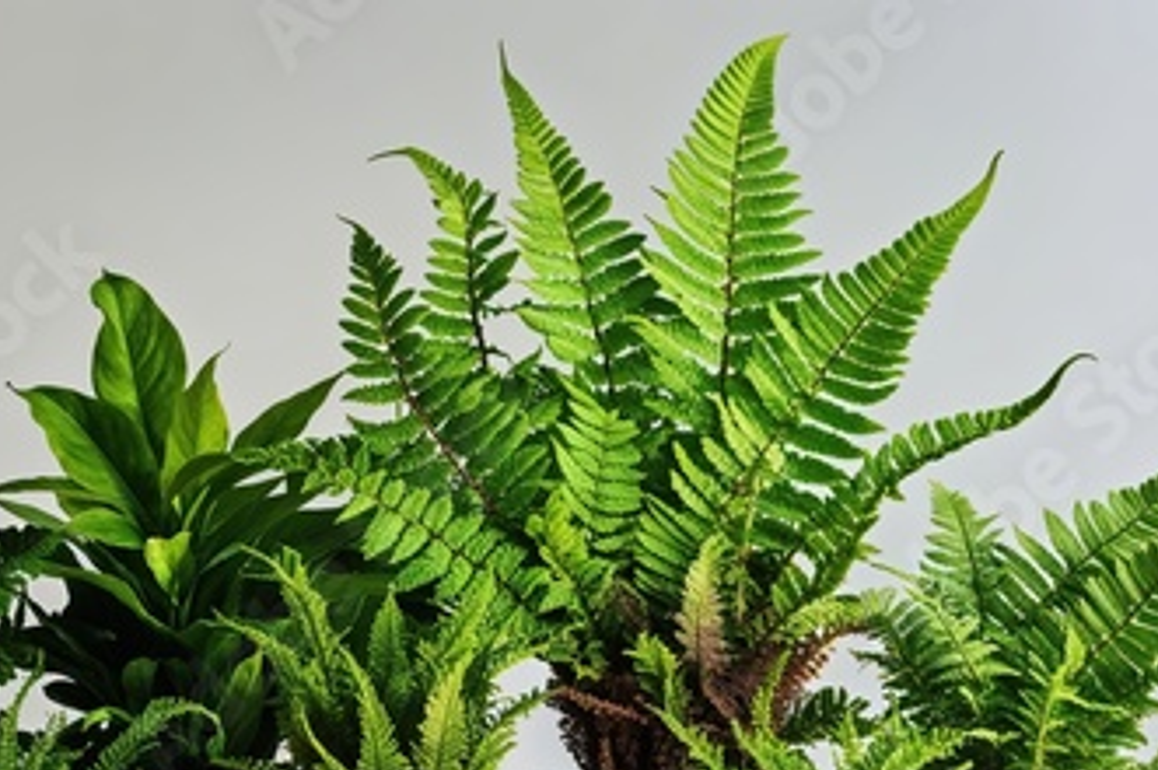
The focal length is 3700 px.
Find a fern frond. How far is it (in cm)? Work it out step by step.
Pixel: (729, 229)
Edges: (697, 407), (757, 43)
Apparent size = sqrt((757 - 697)**2 + (407 - 43)**2) = 369 px
Physical size ~ 19.0 cm
Distance from the camera = focal length * physical size / apparent size = 3700 * 19.0 / 369 = 190.5 cm
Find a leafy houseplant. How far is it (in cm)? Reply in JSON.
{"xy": [638, 481], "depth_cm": 189.5}
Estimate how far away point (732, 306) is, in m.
1.912
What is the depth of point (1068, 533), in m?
1.887
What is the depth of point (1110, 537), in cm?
187.7
